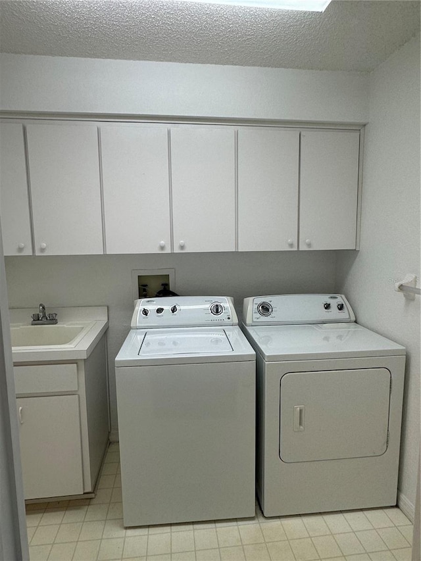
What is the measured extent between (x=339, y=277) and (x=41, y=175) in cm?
208

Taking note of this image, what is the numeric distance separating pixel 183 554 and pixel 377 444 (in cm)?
109

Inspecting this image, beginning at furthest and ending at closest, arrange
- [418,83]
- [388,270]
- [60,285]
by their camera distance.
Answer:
1. [60,285]
2. [388,270]
3. [418,83]

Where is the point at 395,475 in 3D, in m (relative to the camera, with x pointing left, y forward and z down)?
(-0.98, 1.75, 1.03)

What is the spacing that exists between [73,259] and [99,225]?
463 mm

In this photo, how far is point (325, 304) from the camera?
7.27 ft

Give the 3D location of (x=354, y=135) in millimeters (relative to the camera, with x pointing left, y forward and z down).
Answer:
(-895, 2062, -905)

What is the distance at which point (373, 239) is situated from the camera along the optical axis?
2.00 meters

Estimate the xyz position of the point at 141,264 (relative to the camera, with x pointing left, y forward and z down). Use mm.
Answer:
(484, 2332, -111)

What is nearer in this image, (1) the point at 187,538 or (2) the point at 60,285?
(1) the point at 187,538

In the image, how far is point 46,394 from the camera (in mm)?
1728

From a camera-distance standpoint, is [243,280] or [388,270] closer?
[388,270]

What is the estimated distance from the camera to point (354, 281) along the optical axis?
7.32ft

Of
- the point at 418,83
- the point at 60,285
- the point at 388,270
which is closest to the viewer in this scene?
the point at 418,83

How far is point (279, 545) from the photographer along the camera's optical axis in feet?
5.15

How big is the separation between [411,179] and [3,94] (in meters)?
2.18

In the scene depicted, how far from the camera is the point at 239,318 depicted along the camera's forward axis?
2.32m

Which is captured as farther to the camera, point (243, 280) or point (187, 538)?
point (243, 280)

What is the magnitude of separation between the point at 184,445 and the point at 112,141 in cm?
168

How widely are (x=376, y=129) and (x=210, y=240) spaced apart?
1165 mm

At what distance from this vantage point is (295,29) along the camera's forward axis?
156 cm

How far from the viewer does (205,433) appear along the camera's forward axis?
162 centimetres

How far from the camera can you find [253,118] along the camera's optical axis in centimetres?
193
